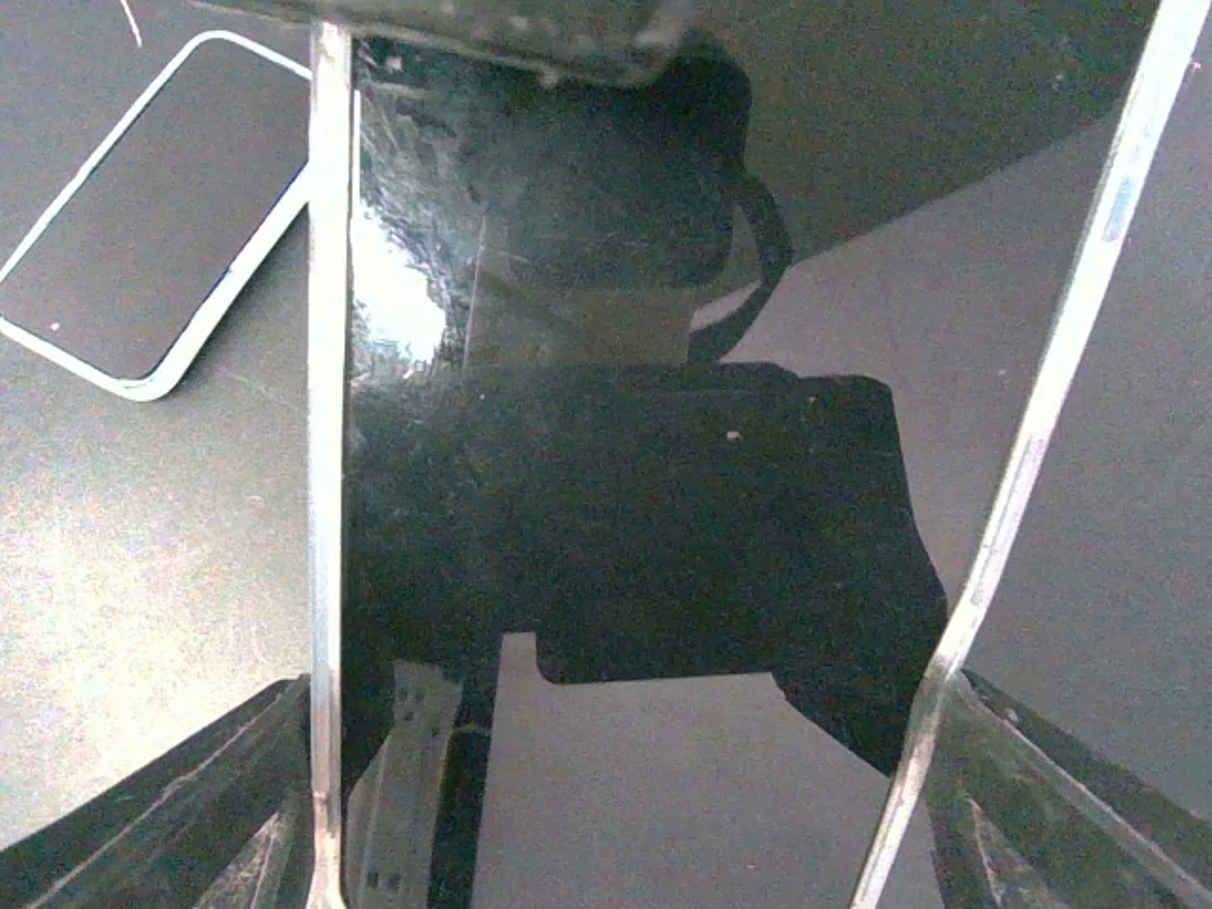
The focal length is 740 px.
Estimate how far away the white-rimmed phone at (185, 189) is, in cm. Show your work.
Actual size ≈ 15.5 cm
Edge pixels: (60, 365), (281, 57)
Apparent size = √((281 - 60)² + (365 - 57)²) = 379 px
Distance from the camera = focal length · actual size / apparent size = 740 · 15.5 / 379 = 30.3 cm
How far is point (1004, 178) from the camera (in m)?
0.081
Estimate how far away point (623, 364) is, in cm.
8.2
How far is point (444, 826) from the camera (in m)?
0.094
